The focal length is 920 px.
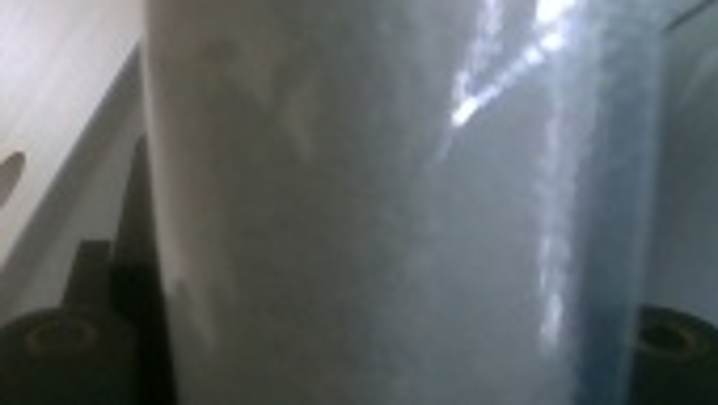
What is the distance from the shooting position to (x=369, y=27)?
0.184ft

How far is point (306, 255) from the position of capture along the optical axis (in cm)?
6.1

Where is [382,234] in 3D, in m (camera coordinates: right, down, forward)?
(0.001, 0.002, 0.060)

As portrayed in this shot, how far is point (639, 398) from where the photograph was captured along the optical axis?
77 mm

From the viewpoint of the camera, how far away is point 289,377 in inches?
2.51

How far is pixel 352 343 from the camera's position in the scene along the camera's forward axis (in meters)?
0.062

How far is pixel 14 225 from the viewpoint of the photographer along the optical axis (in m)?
0.555

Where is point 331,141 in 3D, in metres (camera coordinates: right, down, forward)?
(-0.002, -0.004, 0.058)

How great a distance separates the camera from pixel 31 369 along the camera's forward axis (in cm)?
7.2

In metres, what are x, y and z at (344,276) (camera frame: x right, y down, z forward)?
(-0.001, 0.005, 0.061)

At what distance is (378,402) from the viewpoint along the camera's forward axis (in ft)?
0.208

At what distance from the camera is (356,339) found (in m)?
0.062
